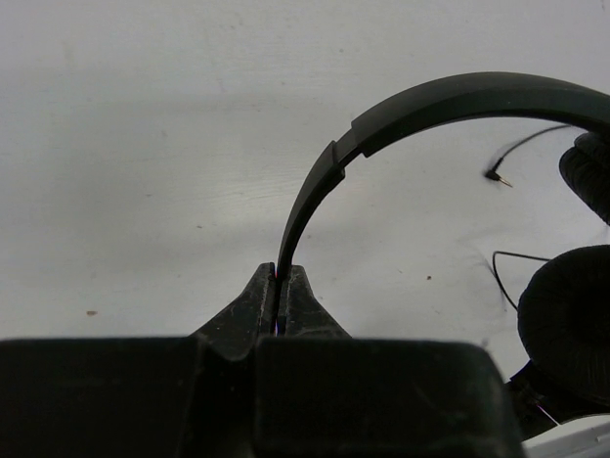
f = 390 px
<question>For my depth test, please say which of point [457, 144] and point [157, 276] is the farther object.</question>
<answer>point [457, 144]</answer>
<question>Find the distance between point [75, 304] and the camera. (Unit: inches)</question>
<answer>11.4</answer>
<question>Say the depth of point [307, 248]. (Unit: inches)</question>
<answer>13.4</answer>
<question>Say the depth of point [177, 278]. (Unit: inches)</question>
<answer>12.2</answer>
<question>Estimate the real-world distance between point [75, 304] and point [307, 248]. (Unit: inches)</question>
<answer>7.5</answer>
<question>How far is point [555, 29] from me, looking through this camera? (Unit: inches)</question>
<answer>16.8</answer>
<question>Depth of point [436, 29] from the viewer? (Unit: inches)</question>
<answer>15.2</answer>
